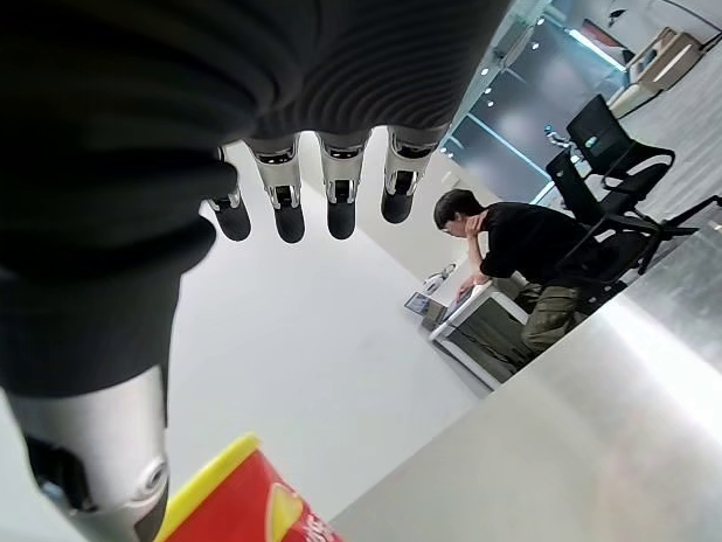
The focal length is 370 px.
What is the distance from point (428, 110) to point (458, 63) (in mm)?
11

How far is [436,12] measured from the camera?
64mm

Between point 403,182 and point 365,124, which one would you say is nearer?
point 365,124

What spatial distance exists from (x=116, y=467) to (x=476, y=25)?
10.0cm

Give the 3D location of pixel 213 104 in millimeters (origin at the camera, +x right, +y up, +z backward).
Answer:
(-22, 25, -55)

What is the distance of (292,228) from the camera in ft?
0.675

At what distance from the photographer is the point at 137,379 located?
2.39 inches

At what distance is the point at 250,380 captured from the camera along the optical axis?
73.4 cm

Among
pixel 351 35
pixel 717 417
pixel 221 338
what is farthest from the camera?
pixel 221 338

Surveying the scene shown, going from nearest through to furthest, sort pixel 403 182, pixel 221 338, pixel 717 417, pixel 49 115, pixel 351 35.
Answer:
pixel 49 115 < pixel 351 35 < pixel 403 182 < pixel 717 417 < pixel 221 338

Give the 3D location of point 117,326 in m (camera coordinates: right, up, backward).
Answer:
(-0.036, -0.008, -0.053)

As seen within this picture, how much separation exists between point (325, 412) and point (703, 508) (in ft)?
2.162

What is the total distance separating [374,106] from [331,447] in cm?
78.6

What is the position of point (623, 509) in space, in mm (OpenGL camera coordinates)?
(175, -160, -250)

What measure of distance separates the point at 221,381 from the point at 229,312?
173 mm

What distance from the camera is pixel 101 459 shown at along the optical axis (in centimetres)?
5.9

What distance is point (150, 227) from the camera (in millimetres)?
51

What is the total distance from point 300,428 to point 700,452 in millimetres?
628

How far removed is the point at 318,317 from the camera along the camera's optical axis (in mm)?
974

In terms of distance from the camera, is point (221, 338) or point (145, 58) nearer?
point (145, 58)

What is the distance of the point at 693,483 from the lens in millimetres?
238

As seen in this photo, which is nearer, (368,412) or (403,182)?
(403,182)

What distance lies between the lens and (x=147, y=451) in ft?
0.218
